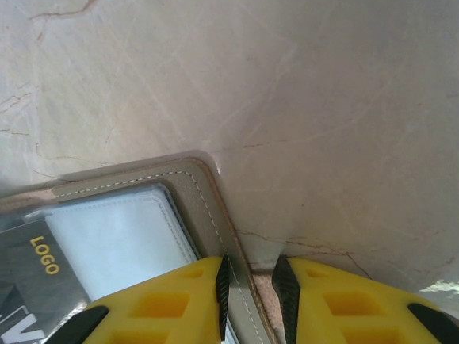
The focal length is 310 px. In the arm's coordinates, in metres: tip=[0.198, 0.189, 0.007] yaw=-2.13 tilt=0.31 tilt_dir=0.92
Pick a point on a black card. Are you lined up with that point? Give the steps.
Black card: at (41, 290)
Where the gripper would land: (256, 267)
Offset right in the image ≈ -0.083 m
Offset up in the image ≈ -0.025 m
Image right, in the arm's axes = (cos(yaw), sin(yaw)) = (cos(-2.13), sin(-2.13)) = (-0.531, -0.848)
Image up, in the arm's axes = (-sin(yaw), cos(yaw)) = (0.848, -0.531)
Move = offset right · image right + offset up · image up = -0.083 · (-0.531, -0.848) + (-0.025) · (0.848, -0.531) = (0.023, 0.084) m
Goal = tip + move = (0.198, 0.189) + (0.023, 0.084) = (0.221, 0.273) m
Distance to move = √(0.023² + 0.084²) = 0.087 m
Lined up (within 0.02 m)? 0.087 ≥ 0.02, so no
